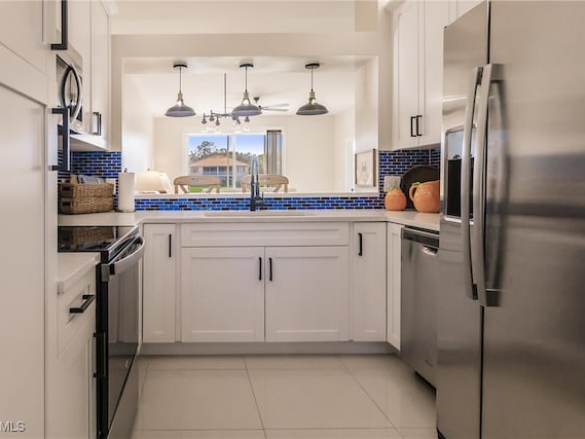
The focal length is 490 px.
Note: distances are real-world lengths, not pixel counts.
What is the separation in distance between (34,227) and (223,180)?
9188 mm

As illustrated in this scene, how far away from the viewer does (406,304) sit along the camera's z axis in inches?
106

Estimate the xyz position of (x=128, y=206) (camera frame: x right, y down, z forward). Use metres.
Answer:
(-1.12, -0.09, 3.33)

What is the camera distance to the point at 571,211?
3.86ft

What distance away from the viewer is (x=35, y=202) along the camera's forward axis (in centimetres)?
92

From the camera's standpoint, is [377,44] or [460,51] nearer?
[460,51]

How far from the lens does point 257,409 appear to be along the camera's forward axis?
232 centimetres

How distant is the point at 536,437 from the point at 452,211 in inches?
31.4

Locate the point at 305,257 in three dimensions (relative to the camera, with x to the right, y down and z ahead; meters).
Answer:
(0.08, 0.24, 3.06)

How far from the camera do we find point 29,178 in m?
0.88

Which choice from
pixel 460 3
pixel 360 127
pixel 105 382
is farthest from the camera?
pixel 360 127

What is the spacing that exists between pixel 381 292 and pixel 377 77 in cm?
149

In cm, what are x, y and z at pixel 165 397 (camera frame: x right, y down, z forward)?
(-64, 89, 245)

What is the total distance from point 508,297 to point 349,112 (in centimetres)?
804

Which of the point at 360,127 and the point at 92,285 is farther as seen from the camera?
the point at 360,127

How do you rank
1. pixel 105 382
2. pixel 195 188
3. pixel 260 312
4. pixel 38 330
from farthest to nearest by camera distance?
1. pixel 195 188
2. pixel 260 312
3. pixel 105 382
4. pixel 38 330

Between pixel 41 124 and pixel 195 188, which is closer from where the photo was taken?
pixel 41 124

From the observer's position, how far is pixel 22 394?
0.83 m

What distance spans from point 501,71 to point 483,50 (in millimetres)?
165

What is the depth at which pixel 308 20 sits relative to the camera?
13.5 ft

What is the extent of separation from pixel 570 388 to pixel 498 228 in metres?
0.46

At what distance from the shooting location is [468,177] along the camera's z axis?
61.6 inches

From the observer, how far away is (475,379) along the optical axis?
5.39ft
